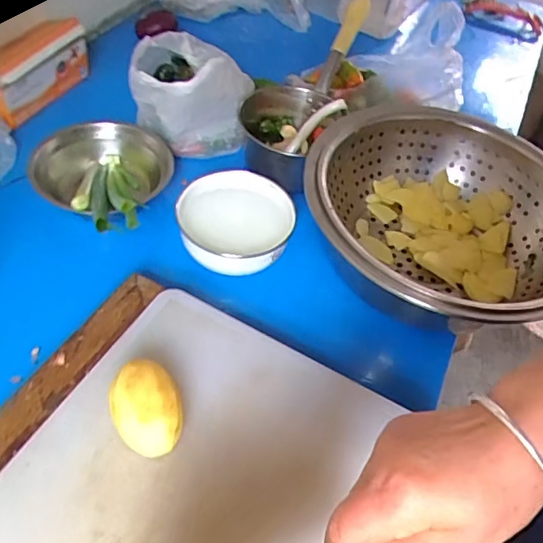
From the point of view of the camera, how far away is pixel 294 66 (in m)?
1.01

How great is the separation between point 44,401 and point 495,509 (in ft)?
1.24

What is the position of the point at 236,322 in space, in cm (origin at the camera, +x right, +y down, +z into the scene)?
(-3.6, 5.2, 54.1)

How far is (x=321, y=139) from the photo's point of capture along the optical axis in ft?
2.11

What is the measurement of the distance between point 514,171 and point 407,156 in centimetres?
13.8

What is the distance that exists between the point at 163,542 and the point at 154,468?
0.06 meters

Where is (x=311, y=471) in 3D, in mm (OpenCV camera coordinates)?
(34, 171, 455)

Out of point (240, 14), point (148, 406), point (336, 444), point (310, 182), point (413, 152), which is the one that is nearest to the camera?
point (148, 406)

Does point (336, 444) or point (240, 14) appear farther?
point (240, 14)

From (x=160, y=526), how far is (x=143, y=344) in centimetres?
16.6

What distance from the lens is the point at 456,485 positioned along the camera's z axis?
0.26 metres

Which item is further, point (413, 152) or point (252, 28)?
point (252, 28)

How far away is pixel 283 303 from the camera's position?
2.021 ft

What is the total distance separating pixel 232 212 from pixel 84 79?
40.2cm

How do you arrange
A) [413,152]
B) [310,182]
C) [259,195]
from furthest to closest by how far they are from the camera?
[413,152] > [259,195] > [310,182]

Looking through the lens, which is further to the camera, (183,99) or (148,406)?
(183,99)

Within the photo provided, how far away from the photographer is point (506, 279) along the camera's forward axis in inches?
26.16

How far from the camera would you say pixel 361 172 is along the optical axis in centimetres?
71.9

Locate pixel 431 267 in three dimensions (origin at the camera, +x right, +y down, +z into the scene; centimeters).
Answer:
(19.7, -0.4, 65.6)

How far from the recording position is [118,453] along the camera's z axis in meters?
0.44

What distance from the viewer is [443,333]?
605 millimetres

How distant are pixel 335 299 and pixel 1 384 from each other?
1.198ft

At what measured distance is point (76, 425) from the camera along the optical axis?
1.491ft
